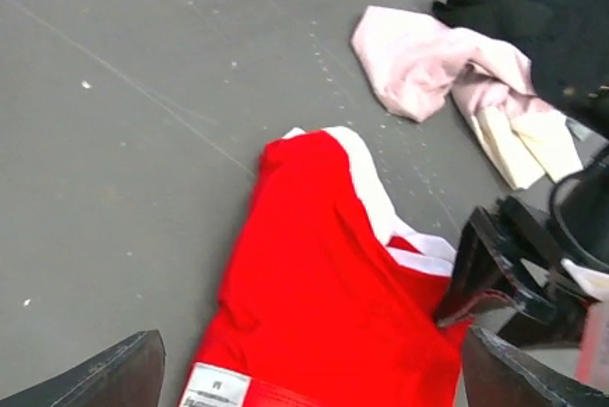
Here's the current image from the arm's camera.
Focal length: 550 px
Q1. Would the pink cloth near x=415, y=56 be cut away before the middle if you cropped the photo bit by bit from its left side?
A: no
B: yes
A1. A: no

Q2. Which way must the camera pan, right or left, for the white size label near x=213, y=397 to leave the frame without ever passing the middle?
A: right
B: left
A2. A: right

